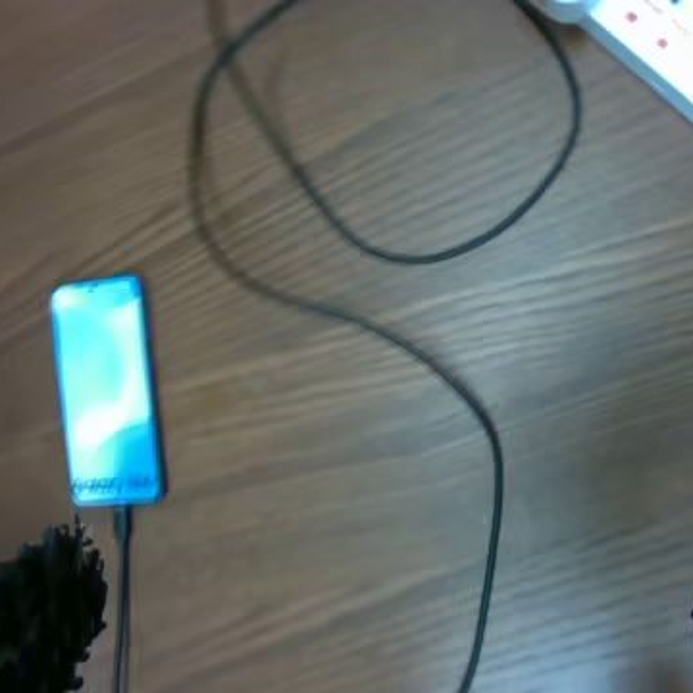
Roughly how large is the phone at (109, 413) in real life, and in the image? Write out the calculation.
Real size ≈ 15.8 cm
Endpoints: (95, 280), (119, 504)
Size in pixels = √((119 − 95)² + (504 − 280)²) = 225 px
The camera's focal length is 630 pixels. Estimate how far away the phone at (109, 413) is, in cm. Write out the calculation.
Depth = focal length × real size ÷ size in pixels = 630 × 15.8 ÷ 225 = 44.2 cm
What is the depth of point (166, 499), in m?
0.44
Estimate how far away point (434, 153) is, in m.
0.39
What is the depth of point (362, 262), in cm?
40.1
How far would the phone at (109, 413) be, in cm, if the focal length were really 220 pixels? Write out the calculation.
Depth = focal length × real size ÷ size in pixels = 220 × 15.8 ÷ 225 = 15.4 cm
